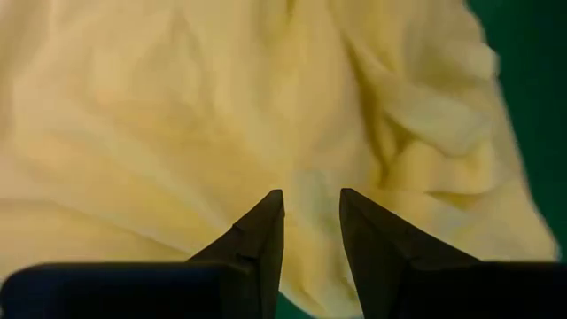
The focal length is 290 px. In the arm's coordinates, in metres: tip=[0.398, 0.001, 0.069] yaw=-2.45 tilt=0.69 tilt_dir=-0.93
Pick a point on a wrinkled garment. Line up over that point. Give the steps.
Wrinkled garment: pixel (186, 105)
Spot straight below the gripper: (297, 226)
Gap right in the image ≈ -0.073 m
Gap up in the image ≈ 0.078 m
Image right, in the arm's axes = (cos(yaw), sin(yaw)) = (cos(-2.45), sin(-2.45)) = (-0.770, -0.638)
Image up, in the arm's axes = (-sin(yaw), cos(yaw)) = (0.638, -0.770)
Move = gap right × image right + gap up × image up = -0.073 × (-0.770, -0.638) + 0.078 × (0.638, -0.770) = (0.106, -0.013) m
New position = tip + move = (0.398, 0.001) + (0.106, -0.013) = (0.504, -0.012) m
Distance to move = √(0.106² + (-0.013)²) = 0.107 m
Lined up before the move (within 0.02 m)? 0.107 ≥ 0.02, so no
